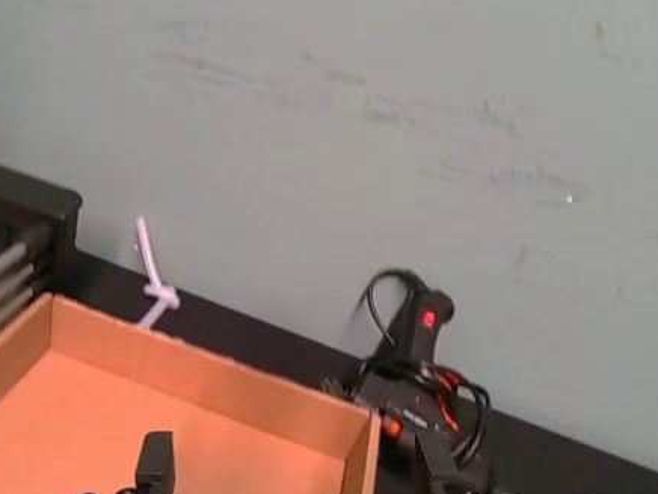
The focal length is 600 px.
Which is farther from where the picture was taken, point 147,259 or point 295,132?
point 147,259

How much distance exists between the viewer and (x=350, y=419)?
0.32m

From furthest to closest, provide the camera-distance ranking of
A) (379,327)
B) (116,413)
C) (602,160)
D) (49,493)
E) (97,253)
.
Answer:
(97,253), (379,327), (602,160), (116,413), (49,493)

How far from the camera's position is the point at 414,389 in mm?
343

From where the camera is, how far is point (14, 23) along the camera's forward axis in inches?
14.93

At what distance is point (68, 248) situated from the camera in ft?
1.07

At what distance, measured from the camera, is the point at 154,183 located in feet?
1.33

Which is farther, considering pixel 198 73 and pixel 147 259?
pixel 147 259

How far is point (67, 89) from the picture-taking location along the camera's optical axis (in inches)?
15.41

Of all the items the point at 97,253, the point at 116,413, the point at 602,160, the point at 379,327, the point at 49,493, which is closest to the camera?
the point at 49,493

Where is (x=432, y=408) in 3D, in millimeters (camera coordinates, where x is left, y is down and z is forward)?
(-58, 92, 340)

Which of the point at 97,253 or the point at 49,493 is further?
the point at 97,253

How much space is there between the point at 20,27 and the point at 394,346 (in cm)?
32.2

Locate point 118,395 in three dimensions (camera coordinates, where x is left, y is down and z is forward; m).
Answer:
(0.119, 0.084, 0.325)

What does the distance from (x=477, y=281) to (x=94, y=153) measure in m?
0.28

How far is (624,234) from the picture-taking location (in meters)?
0.36

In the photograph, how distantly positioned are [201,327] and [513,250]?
20.9cm

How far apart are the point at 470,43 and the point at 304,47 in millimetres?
92

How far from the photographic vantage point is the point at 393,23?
1.102ft

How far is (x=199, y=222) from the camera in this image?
16.21 inches

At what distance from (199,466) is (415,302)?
6.53 inches

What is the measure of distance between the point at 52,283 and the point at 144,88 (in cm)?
14.0

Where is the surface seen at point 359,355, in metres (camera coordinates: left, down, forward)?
(-0.022, 0.079, 0.433)
